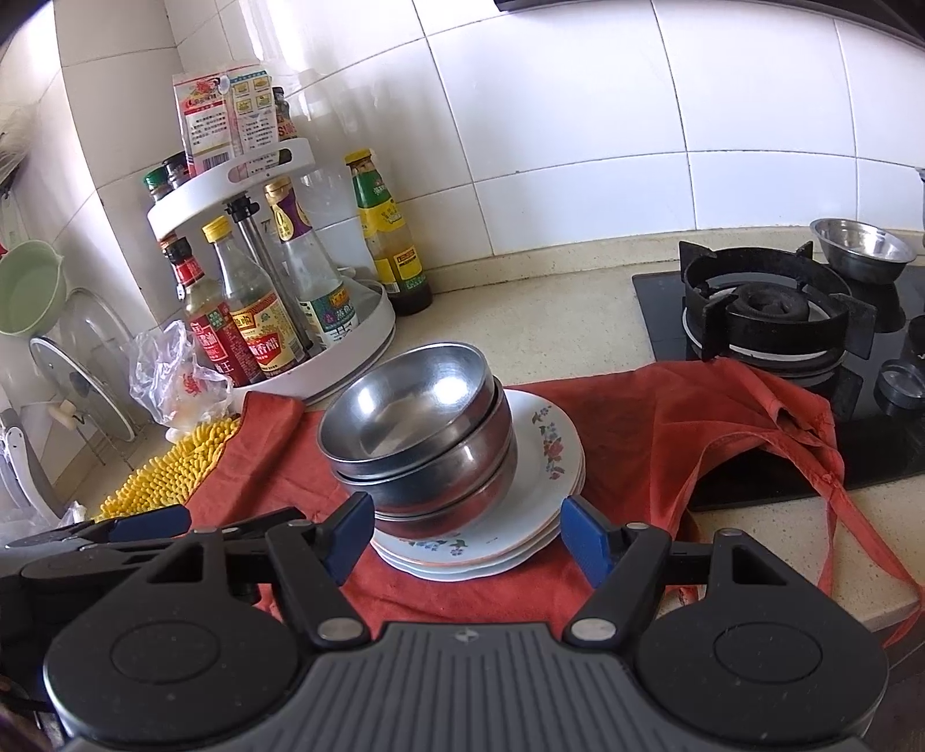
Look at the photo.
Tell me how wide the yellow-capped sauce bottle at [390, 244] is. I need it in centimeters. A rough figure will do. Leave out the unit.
7
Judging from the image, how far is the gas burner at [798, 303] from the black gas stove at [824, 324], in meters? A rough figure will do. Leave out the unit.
0.09
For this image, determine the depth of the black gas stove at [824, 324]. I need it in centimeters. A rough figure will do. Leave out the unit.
28
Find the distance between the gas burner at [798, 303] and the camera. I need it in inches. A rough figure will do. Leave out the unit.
14
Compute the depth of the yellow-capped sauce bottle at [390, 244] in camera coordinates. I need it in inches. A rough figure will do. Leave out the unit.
24
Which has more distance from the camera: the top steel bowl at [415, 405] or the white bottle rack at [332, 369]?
white bottle rack
